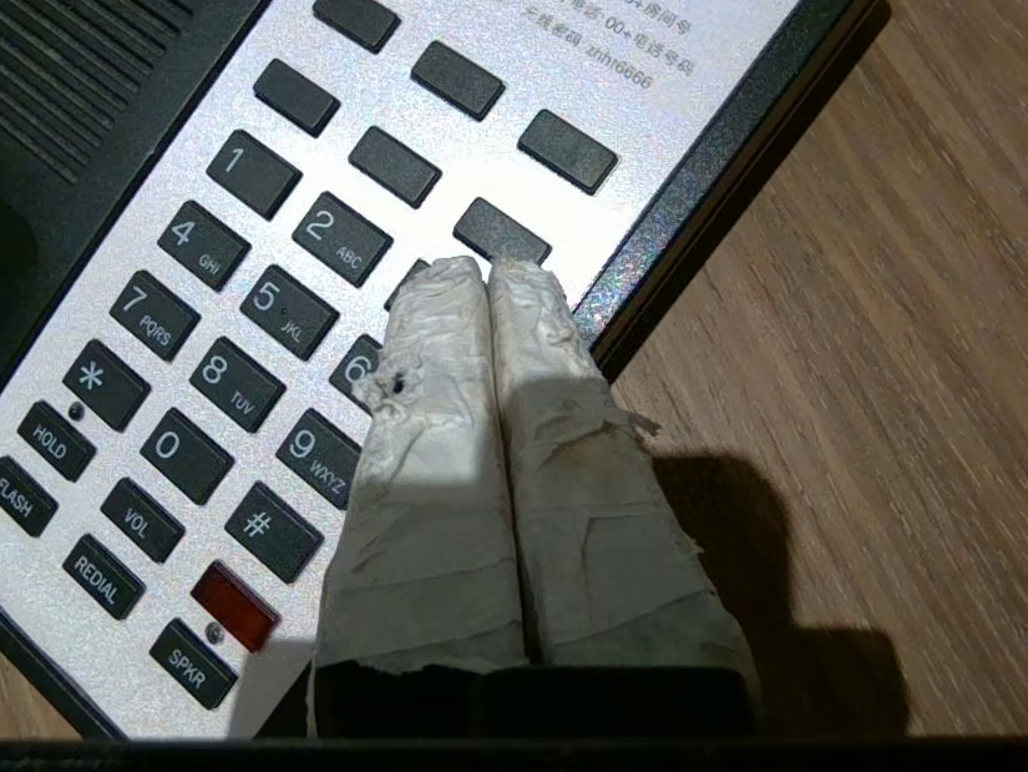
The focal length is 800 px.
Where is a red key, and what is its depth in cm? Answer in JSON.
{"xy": [219, 593], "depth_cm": 13.6}
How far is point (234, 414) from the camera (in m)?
0.138
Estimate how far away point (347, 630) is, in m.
0.070
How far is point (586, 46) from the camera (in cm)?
13.1
